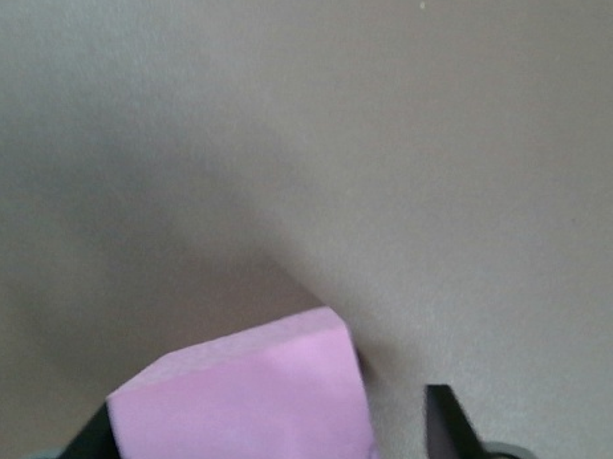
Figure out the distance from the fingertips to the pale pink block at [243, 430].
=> Approx. 0.046 meters
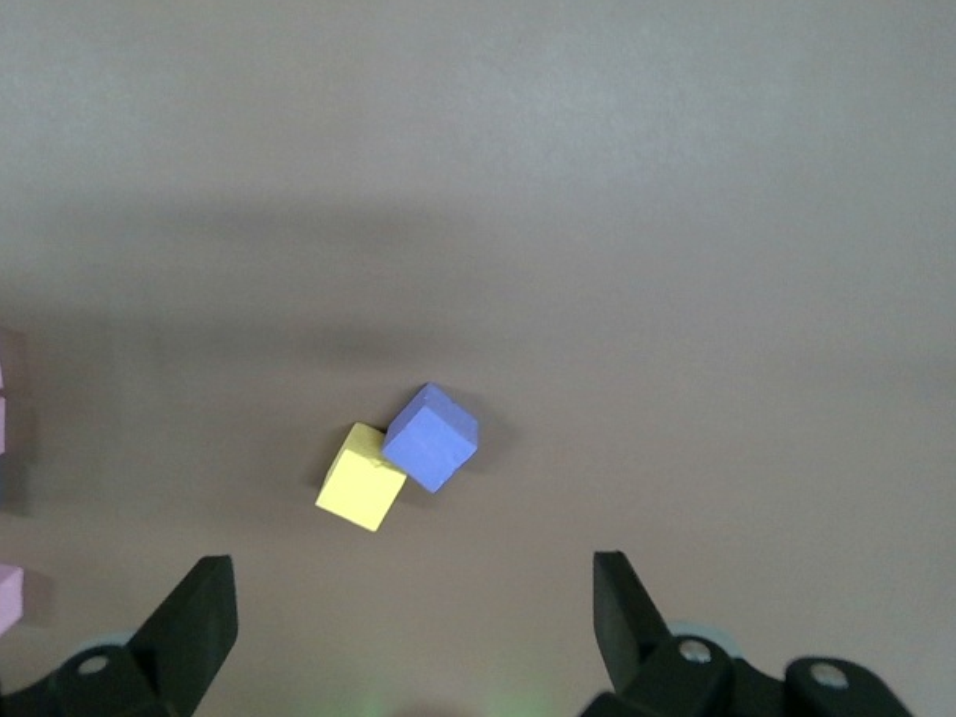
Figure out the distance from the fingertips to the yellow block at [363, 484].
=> Approx. 0.374 meters
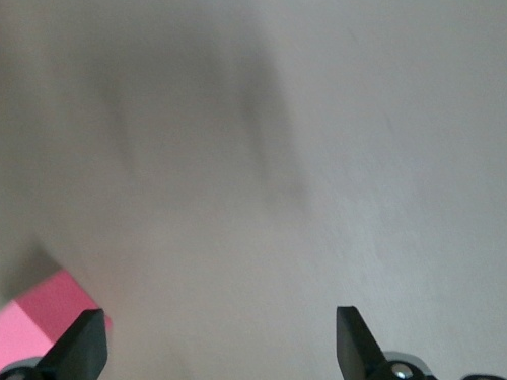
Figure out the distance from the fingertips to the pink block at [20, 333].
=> Approx. 0.176 meters
